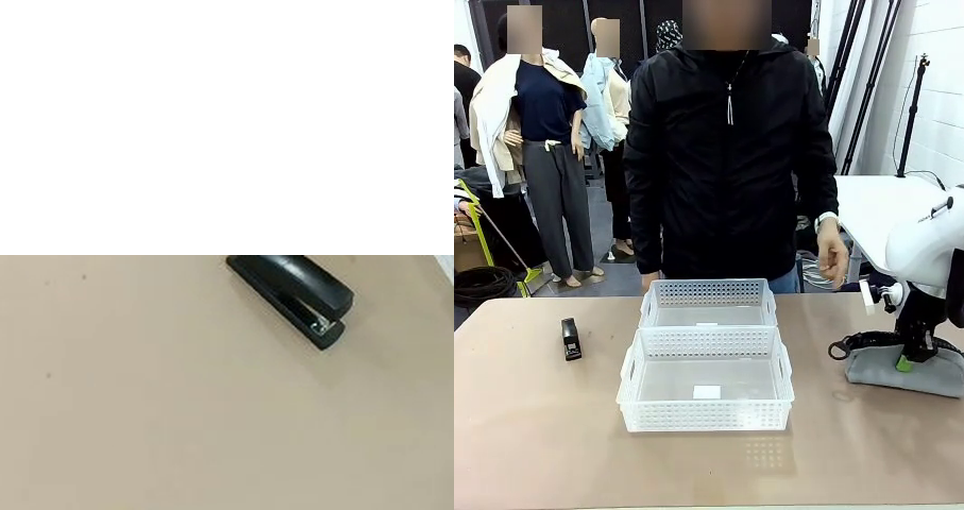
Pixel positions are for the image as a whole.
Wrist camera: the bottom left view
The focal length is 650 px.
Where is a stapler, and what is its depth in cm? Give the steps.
Pixel: (290, 288)
Edges: (272, 305), (312, 260)
Span in pixels = √((312 − 272)² + (305 − 260)²) = 60 px
Physical span ≈ 5.3 cm
Depth = focal length × physical span / span in pixels = 650 × 5.3 / 60 = 57.4 cm
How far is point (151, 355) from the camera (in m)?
0.512
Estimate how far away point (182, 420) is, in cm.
49.2
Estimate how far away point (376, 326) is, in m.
0.589
